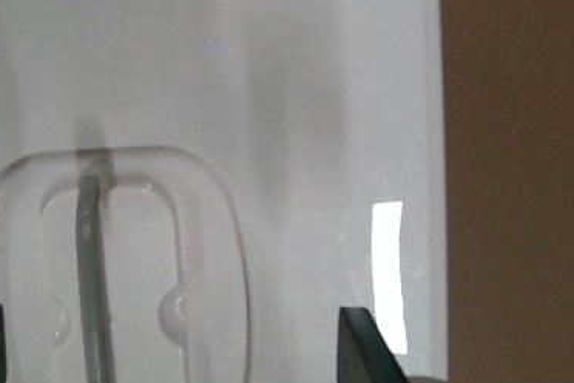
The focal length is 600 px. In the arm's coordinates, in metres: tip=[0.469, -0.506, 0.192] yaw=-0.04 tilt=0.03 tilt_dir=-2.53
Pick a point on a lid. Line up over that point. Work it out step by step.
Lid: at (222, 59)
Where the gripper would land: (183, 274)
Offset right in the image ≈ 0.016 m
Offset up in the image ≈ 0.077 m
Image right, in the arm's axes = (cos(yaw), sin(yaw)) = (cos(-0.04), sin(-0.04)) = (0.999, -0.040)
Image up, in the arm's axes = (-sin(yaw), cos(yaw)) = (0.040, 0.999)
Move = offset right * image right + offset up * image up = 0.016 * (0.999, -0.040) + 0.077 * (0.040, 0.999) = (0.019, 0.076) m
New position = tip + move = (0.469, -0.506) + (0.019, 0.076) = (0.488, -0.430) m
Distance to move = sqrt(0.019^2 + 0.076^2) = 0.078 m
Lined up before the move (within 0.02 m)? 0.078 >= 0.02, so no
